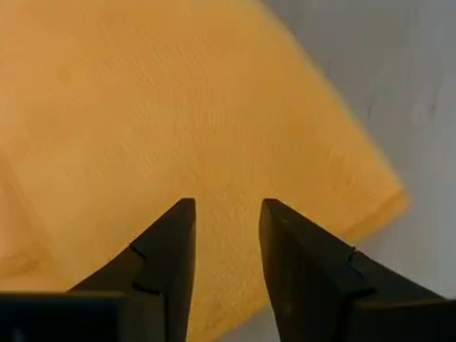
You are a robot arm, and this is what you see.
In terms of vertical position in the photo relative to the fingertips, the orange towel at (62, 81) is further up.
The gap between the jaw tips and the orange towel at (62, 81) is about 8.6 centimetres.
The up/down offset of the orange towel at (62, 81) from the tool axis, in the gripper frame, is 3.0 centimetres up.
